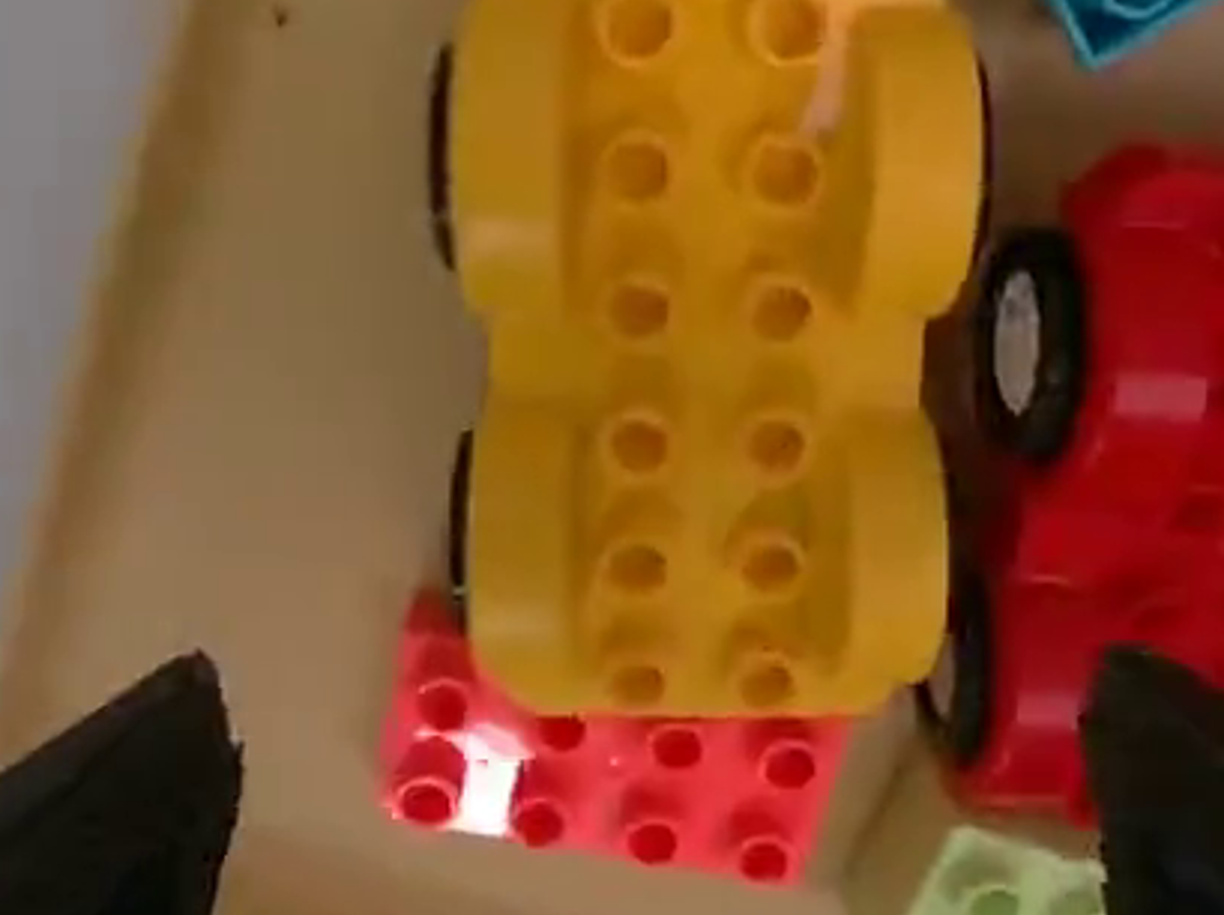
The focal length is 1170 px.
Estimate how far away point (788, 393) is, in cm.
13.8
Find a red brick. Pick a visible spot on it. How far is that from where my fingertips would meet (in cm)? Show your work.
Where the fingertips would meet: at (663, 716), depth ≈ 9.5 cm
Red brick: at (617, 775), depth ≈ 16.8 cm
Ahead = object depth − fingertip depth = 16.8 − 9.5 = 7.3 cm
Right of the fingertips ≈ -0.6 cm
Down from the fingertips ≈ 3.5 cm
Total distance = √(ahead² + right² + down²) = √(7.3² + (-0.6)² + 3.5²) = 8.1 cm
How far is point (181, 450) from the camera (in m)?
0.165
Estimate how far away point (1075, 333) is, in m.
0.128
